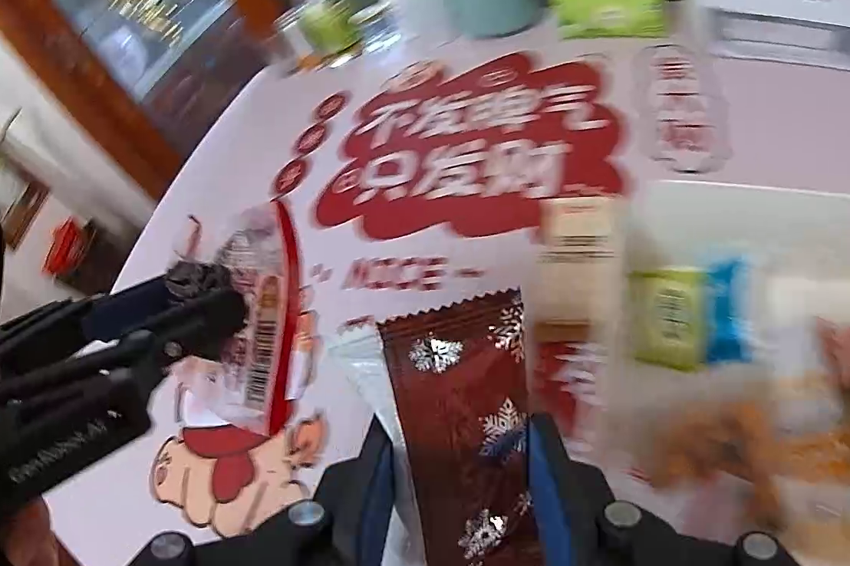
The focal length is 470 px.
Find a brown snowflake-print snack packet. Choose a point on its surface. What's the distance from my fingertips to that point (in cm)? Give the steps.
Where the fingertips would meet: at (465, 431), depth: about 12.9 cm
Brown snowflake-print snack packet: at (460, 427), depth: about 11.1 cm
Forward = object depth - fingertip depth = 11.1 - 12.9 = -1.8 cm
Right of the fingertips: about -0.1 cm
Down from the fingertips: about -0.6 cm
Straight-line distance = sqrt(forward^2 + right^2 + down^2) = sqrt((-1.8)^2 + (-0.1)^2 + (-0.6)^2) = 1.9 cm
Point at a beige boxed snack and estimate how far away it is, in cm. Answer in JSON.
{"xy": [576, 251], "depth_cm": 33.8}
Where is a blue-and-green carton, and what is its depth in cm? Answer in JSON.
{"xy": [686, 311], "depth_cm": 28.1}
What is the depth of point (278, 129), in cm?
61.2
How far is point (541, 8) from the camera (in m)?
0.554
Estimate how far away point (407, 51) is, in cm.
61.4
